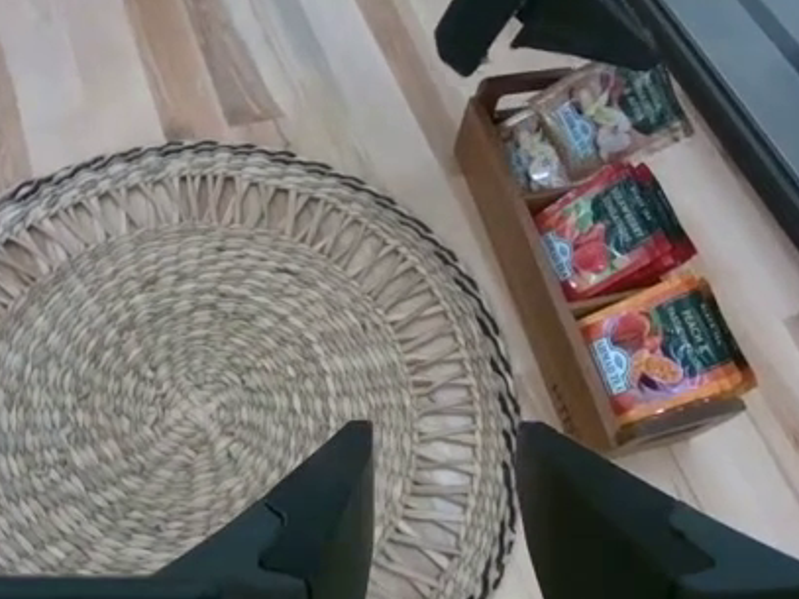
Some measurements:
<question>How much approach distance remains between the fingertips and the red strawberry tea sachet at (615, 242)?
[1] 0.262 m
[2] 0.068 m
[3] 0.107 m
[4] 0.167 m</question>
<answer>1</answer>
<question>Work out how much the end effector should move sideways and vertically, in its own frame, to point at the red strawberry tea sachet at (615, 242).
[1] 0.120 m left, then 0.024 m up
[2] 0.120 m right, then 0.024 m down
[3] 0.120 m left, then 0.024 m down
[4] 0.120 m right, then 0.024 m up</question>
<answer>2</answer>
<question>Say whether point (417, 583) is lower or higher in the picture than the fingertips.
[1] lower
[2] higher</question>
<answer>1</answer>
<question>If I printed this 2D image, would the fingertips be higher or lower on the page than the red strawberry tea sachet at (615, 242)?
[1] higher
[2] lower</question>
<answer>2</answer>
